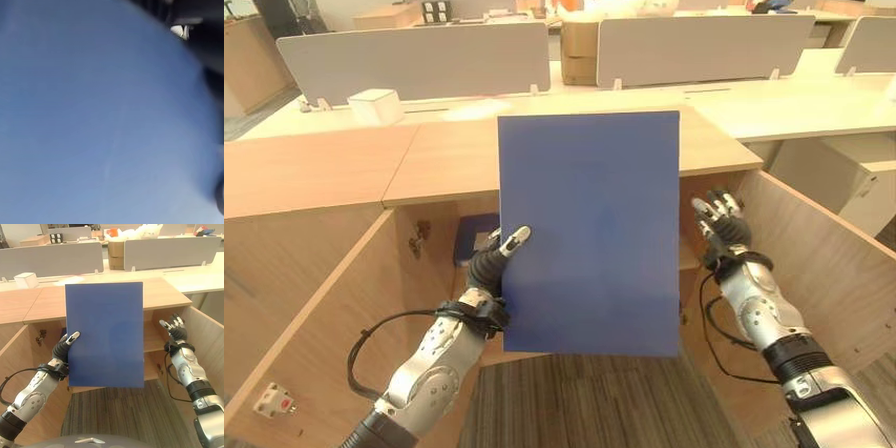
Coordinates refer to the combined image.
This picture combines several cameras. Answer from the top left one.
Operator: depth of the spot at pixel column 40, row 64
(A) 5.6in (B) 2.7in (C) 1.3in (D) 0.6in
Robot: B
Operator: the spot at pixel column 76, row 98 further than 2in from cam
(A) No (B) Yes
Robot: B
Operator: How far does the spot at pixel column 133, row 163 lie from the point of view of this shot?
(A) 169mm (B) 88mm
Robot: B
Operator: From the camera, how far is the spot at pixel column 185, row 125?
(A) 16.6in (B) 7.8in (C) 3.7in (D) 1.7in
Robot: C
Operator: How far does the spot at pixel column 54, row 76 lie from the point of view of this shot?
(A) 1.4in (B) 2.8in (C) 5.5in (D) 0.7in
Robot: B
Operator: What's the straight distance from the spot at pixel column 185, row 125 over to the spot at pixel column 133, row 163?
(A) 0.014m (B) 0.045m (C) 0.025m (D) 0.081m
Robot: C
